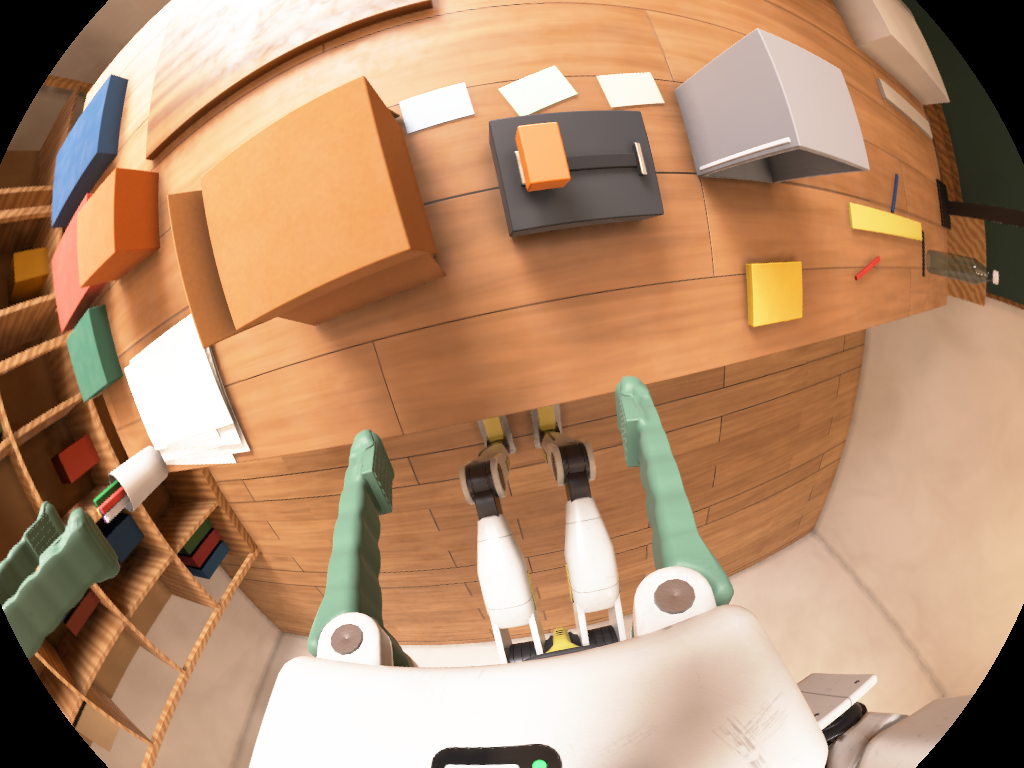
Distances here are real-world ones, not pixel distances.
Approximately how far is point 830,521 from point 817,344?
159.6 cm

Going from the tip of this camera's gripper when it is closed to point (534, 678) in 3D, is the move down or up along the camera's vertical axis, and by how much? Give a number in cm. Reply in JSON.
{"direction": "down", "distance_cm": 2.3}

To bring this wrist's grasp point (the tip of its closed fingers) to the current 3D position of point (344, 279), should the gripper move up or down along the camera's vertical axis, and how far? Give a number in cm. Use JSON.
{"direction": "up", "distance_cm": 10.9}

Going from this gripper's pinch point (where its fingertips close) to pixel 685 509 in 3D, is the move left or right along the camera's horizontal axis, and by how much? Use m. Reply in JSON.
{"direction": "right", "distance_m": 0.056}

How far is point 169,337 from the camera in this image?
329mm

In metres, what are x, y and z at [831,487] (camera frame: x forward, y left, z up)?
(1.629, -2.414, -0.782)

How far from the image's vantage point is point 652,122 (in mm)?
302

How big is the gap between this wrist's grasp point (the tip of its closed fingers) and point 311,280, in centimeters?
18.5

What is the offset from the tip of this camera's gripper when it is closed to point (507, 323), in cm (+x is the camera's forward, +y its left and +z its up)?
(20.8, -0.2, 9.4)

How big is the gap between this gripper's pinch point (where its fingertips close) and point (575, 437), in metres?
1.163

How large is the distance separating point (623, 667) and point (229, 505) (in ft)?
7.178

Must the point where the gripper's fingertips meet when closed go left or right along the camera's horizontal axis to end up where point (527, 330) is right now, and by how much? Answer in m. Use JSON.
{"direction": "right", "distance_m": 0.025}

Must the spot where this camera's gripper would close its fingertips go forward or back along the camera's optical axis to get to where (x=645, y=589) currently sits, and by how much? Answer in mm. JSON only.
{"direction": "back", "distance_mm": 115}

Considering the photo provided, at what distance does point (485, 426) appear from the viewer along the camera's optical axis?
1.210 meters

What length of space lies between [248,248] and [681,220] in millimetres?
462

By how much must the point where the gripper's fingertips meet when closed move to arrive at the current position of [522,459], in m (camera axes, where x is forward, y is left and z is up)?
(1.138, -0.049, -0.276)

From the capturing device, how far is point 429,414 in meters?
0.416

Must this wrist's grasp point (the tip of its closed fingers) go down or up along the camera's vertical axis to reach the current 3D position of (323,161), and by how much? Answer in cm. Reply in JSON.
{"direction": "up", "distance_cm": 19.2}

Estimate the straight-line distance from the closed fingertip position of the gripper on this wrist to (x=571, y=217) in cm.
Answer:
22.6

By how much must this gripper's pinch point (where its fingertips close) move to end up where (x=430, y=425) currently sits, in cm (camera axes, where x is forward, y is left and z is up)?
(24.6, 9.8, -2.9)
